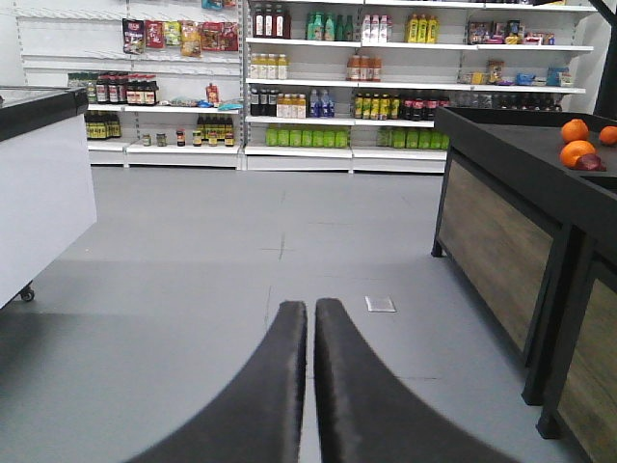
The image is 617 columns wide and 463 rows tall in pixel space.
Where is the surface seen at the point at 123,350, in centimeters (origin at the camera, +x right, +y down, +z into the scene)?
(-64.0, 47.2, 169.3)

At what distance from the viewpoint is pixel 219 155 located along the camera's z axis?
398.4cm

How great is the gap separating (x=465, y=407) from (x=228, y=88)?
3.409m

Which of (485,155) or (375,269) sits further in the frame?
(375,269)

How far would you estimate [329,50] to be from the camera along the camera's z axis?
4097 millimetres

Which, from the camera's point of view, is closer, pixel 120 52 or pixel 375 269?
pixel 375 269

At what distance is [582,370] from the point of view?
1184 mm

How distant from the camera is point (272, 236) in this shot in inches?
106.73

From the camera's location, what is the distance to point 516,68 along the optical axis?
13.741 feet

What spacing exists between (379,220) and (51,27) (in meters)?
3.199

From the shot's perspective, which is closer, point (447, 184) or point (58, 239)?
point (58, 239)

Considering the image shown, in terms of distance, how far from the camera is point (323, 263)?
7.879 ft

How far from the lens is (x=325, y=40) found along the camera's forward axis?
380.6 centimetres

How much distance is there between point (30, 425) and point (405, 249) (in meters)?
1.856

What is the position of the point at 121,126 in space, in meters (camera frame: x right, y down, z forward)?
(-1.614, -0.785, 4.222)

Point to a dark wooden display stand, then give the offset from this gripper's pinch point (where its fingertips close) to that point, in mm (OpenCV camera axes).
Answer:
(501, 231), offset (696, 26, 1589)

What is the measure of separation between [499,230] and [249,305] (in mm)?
1026

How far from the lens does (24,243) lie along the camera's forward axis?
1.419 metres
